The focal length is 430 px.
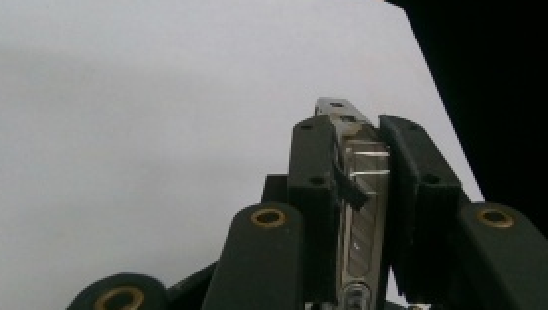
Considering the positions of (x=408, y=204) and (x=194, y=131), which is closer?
(x=408, y=204)

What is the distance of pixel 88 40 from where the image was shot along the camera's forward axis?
0.231 meters

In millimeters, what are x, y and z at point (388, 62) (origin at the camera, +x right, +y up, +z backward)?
(122, 99, -445)

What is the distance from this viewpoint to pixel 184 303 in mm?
71

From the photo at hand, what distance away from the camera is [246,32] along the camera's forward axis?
1.033ft

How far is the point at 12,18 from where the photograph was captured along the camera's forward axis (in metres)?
0.210

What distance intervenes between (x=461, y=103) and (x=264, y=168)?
0.754 meters

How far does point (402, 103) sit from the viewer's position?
0.429 metres

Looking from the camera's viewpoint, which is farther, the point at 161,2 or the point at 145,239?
the point at 161,2

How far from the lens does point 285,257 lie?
65 millimetres

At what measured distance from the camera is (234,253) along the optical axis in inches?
2.60

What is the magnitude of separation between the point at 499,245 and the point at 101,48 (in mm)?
222

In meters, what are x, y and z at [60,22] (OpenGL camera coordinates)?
(-0.107, 0.067, -0.225)

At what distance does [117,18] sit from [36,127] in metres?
0.083

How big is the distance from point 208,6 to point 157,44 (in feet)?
0.196

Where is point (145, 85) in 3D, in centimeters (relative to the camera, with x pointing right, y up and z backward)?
(-7.0, 3.8, -24.3)

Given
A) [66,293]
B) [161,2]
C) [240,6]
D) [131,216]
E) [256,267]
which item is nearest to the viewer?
[256,267]

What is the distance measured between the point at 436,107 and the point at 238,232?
0.455 meters

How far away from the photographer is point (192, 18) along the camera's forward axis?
285mm

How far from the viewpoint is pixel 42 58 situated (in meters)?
0.212

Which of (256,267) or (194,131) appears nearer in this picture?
(256,267)

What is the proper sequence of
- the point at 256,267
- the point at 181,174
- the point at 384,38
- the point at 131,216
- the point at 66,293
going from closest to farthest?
the point at 256,267 → the point at 66,293 → the point at 131,216 → the point at 181,174 → the point at 384,38

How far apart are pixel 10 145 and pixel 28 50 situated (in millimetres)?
49
